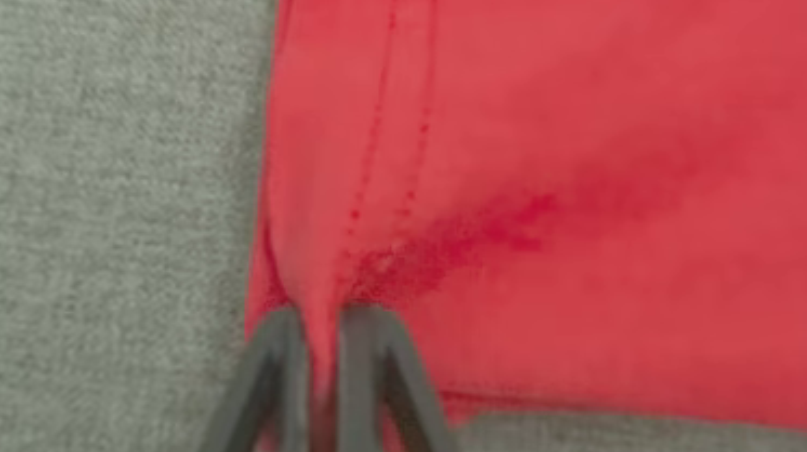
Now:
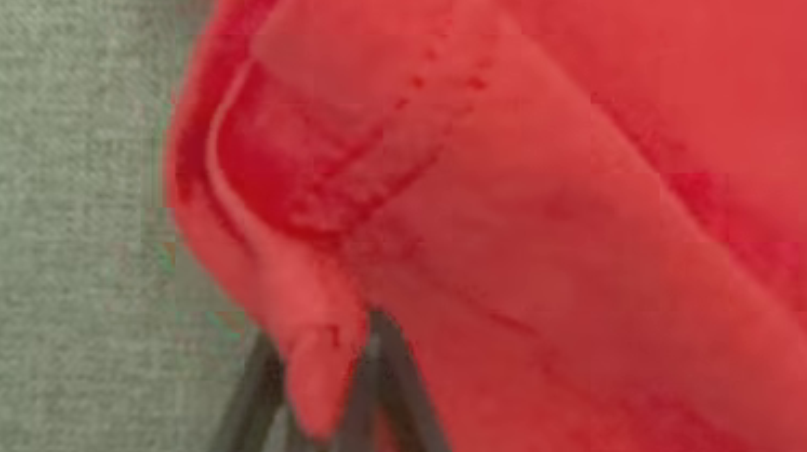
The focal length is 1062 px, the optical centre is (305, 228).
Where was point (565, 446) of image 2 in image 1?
[646, 180]
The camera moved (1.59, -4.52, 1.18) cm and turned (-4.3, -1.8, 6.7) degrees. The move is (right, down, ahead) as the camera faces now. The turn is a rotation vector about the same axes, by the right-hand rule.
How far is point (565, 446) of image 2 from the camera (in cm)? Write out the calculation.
Same point in image 1: (646, 180)
Lens distortion: small
With the camera's turn undone = (646, 180) rotated by (4.3, 1.8, -6.7) degrees = (673, 57)
Shift in y = 57 - 446 = -389 px
Pixels from centre = 57 - 228 = -171 px
Depth = (focal length × move down - pixels from centre × move ahead) / shift = (1062 × (-4.52) - (-171) × 1.18) / (-389) = (-4800.24 - (-201.78)) / (-389) = -4598.46 / (-389) = 11.8 cm
